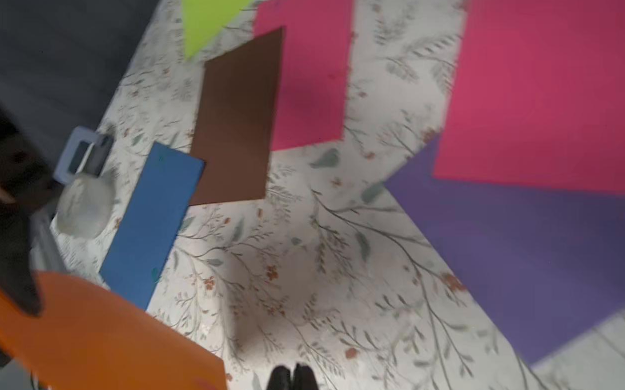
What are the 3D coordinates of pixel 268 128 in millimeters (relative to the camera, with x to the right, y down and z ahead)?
(-52, -70, 380)

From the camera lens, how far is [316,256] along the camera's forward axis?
0.300 m

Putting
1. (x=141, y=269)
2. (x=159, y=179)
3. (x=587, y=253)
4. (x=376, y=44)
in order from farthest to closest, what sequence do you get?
(x=159, y=179) > (x=141, y=269) > (x=376, y=44) > (x=587, y=253)

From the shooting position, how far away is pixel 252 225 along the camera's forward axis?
0.353 meters

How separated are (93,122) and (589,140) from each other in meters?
0.809

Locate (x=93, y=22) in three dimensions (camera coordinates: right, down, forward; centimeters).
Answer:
(-42.8, -31.5, 63.5)

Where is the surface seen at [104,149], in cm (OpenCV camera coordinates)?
(-38.0, -7.7, 59.5)

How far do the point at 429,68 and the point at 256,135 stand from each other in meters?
0.195

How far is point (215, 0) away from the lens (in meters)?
0.530

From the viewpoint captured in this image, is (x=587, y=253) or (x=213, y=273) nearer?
(x=587, y=253)

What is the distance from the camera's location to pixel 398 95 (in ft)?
0.984

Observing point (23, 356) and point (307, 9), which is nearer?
point (23, 356)

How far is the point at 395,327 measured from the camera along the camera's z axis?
248mm

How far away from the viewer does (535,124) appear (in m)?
0.234

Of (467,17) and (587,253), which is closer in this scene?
(587,253)

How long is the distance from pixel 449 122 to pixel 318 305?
174 mm

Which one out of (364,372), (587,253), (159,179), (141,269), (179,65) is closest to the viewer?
(587,253)

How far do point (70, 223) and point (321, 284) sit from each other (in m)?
0.447

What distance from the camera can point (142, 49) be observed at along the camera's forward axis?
64.2cm

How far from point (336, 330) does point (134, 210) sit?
36.7 cm

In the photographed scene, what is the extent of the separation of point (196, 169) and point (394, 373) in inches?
12.63

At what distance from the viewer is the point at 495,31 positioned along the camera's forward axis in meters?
0.267

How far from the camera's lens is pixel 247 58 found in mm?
438
